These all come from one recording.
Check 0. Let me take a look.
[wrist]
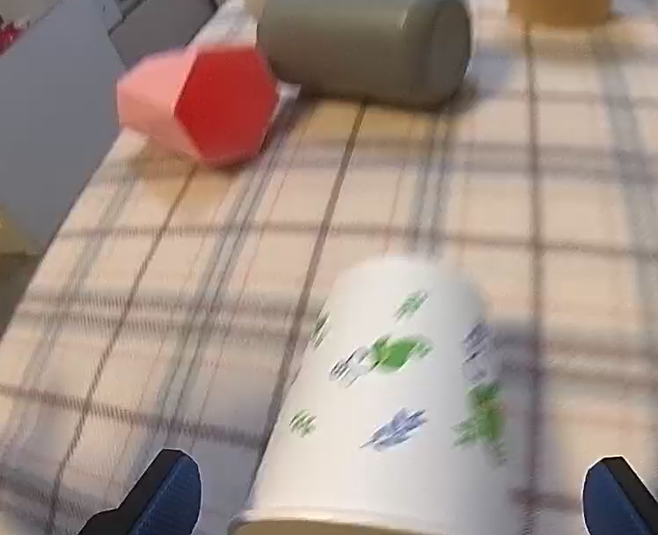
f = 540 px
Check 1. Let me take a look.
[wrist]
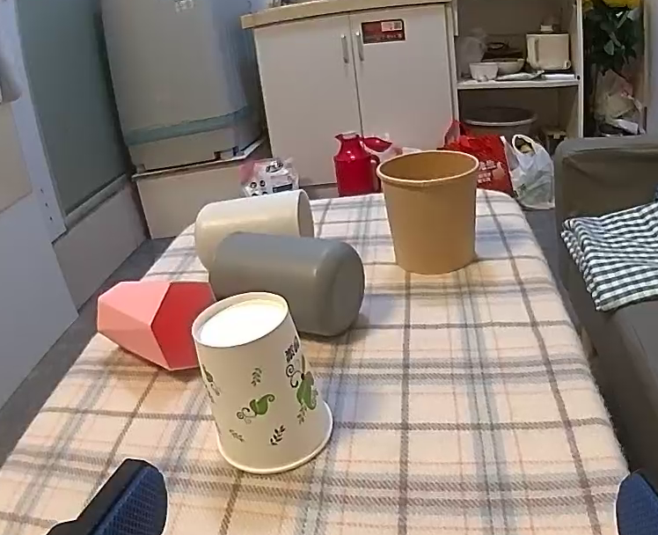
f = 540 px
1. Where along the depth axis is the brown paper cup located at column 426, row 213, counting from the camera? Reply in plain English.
Its depth is about 43.8 cm.
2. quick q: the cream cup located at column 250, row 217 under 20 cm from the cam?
Nope
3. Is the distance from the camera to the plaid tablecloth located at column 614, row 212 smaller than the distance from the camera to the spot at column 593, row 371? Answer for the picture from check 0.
Nope
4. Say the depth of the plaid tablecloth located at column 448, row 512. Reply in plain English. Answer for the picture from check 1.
I'd say 24.4 cm.
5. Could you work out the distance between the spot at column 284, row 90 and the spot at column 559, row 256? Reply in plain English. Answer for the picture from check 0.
About 21.1 cm, straight-line.
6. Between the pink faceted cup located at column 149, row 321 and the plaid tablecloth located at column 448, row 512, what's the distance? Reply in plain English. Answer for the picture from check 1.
22.9 cm
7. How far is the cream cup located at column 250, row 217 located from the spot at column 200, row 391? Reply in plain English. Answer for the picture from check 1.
Approximately 17.6 cm.
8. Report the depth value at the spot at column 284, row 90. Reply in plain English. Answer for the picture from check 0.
About 33.6 cm.
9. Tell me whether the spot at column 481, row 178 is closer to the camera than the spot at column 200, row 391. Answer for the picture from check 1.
Nope
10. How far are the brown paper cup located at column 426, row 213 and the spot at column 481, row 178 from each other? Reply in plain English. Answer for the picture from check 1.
About 148.0 cm.
